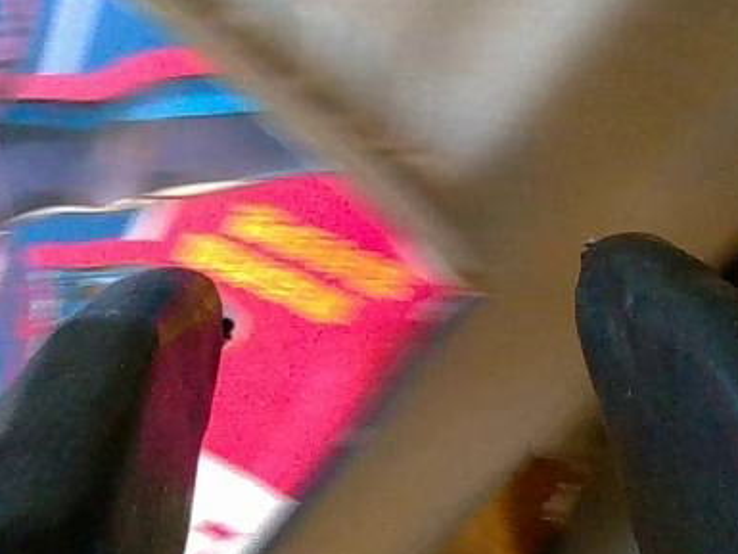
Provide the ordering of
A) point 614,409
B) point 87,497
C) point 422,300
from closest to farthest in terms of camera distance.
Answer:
point 87,497 < point 614,409 < point 422,300

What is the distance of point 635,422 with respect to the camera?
0.264ft

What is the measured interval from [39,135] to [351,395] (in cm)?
6.7

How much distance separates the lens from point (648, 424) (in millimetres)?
77

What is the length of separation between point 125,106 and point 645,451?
0.092 m

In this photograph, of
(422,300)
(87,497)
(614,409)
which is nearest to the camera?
(87,497)

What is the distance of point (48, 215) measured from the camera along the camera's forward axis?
133 millimetres

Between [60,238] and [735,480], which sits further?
[60,238]

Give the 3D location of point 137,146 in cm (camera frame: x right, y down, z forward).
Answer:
(-3.7, -2.0, 12.4)

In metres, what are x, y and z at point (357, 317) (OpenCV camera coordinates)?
(-0.002, 0.006, 0.118)

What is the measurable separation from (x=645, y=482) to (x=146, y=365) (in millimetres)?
52

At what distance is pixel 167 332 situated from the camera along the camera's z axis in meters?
0.077

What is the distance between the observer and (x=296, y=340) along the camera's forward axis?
12.2 centimetres

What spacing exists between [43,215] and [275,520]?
6.6cm

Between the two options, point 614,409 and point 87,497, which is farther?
point 614,409

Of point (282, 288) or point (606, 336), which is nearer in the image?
point (606, 336)

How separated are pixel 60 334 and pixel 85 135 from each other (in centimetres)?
6.1

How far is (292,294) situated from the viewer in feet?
0.396

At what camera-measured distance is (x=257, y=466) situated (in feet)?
0.424

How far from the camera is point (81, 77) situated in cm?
12.4

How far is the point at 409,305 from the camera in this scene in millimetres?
115

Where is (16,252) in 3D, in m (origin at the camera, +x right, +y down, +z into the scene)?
(-0.062, -0.004, 0.137)

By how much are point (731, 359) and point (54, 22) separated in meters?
0.110
